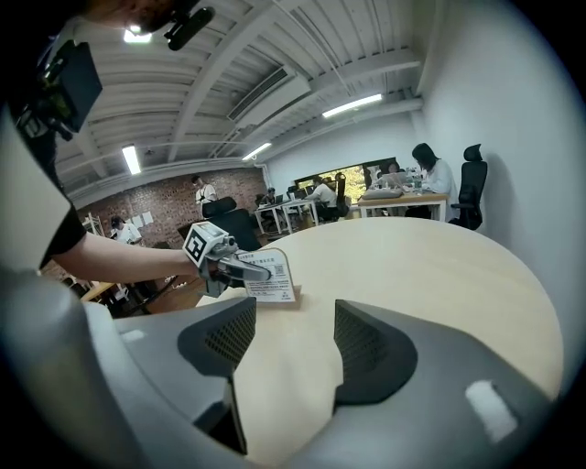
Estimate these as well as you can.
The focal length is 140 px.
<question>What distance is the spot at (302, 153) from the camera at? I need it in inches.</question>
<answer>Roughly 165.3 in from the viewpoint.</answer>
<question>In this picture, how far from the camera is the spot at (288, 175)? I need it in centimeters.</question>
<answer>Somewhere near 488.7 cm.</answer>
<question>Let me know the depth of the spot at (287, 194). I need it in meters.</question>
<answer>Its depth is about 4.732 m.</answer>
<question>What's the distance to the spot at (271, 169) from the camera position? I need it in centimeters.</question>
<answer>512.2 cm.</answer>
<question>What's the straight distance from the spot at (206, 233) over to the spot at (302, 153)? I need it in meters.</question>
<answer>It comes to 4.756 m.</answer>
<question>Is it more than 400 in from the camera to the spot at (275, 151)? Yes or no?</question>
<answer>No.</answer>
